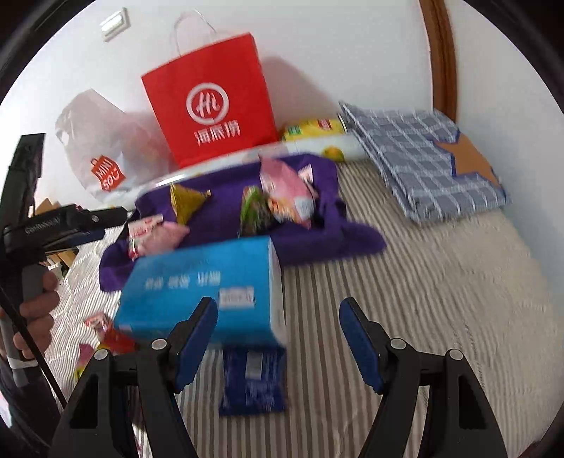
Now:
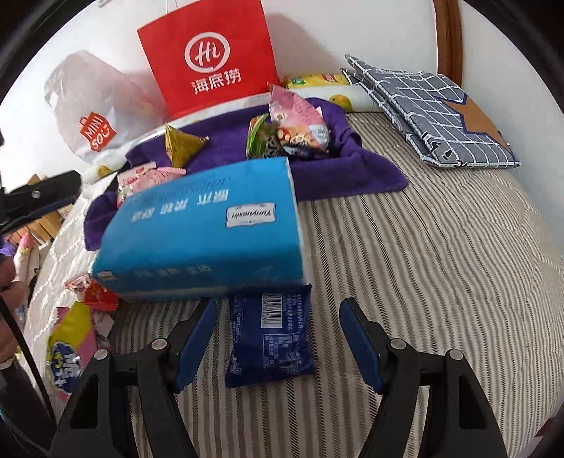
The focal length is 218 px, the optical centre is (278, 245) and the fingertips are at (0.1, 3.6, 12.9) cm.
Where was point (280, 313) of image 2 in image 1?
[260, 367]
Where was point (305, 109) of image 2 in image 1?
[292, 180]
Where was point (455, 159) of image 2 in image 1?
[437, 213]
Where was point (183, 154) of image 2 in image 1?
[187, 212]
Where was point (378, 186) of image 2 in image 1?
[357, 250]
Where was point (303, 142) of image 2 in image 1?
[288, 215]
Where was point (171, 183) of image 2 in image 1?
[175, 252]
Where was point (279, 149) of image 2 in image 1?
[270, 217]
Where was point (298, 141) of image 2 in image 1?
[284, 214]
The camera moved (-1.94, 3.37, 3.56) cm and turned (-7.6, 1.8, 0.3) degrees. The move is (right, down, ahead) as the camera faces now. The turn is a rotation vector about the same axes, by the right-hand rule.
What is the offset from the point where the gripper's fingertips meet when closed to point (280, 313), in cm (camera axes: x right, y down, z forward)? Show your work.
Match in image 1: (260, 367)
Lens distortion: too large to triangulate
Depth by eye ≈ 12.3 cm
Right of the camera ≈ 0.1 cm
Down from the camera ≈ 4.0 cm
Offset = (right, down, depth) - fingertips = (0.1, 4.0, 12.3) - (0.1, 3.6, 12.9) = (0.0, 0.4, -0.6) cm
If I closed now, would that point be between the fingertips? yes
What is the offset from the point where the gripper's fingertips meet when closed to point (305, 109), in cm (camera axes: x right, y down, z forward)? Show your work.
Match in image 1: (292, 180)
Lens distortion: too large to triangulate
Depth by eye ≈ 18.3 cm
Right of the camera ≈ 2.7 cm
Down from the camera ≈ -13.4 cm
Offset = (right, down, depth) - fingertips = (2.7, -13.4, 18.3) - (0.1, 3.6, 12.9) = (2.6, -17.0, 5.4) cm
If I closed now, would that point be between the fingertips? no
